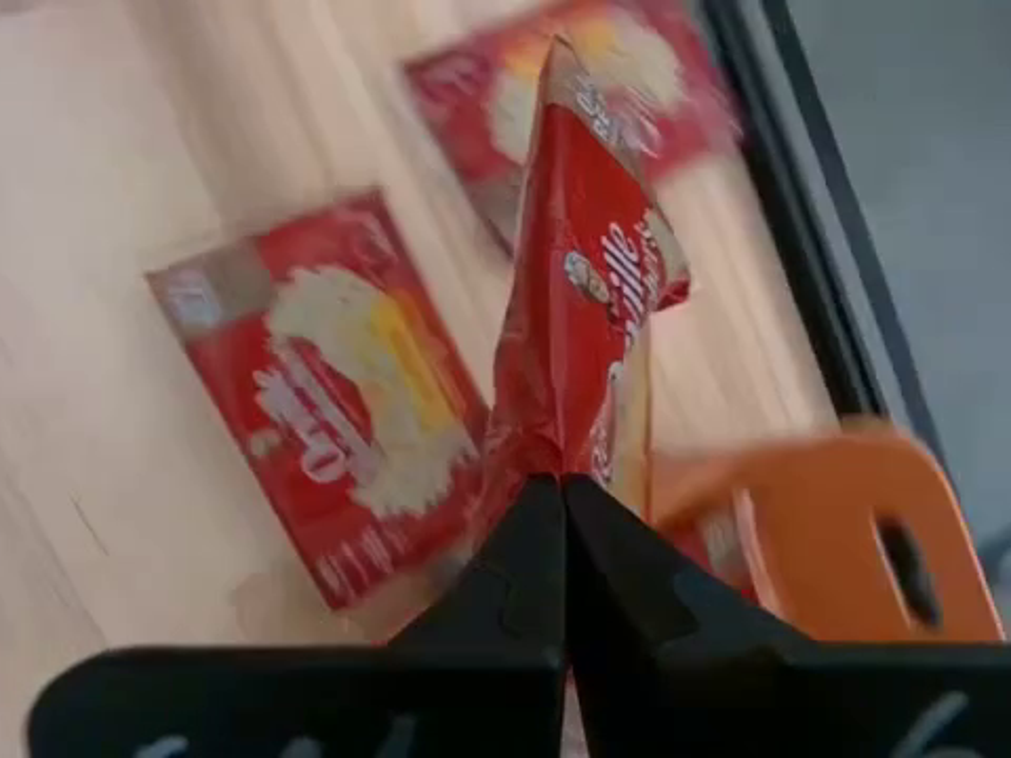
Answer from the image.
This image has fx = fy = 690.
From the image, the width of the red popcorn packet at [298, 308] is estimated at 102 millimeters.
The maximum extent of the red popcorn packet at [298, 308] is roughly 159 millimeters.
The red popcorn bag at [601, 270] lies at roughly 136 millimeters from the camera.
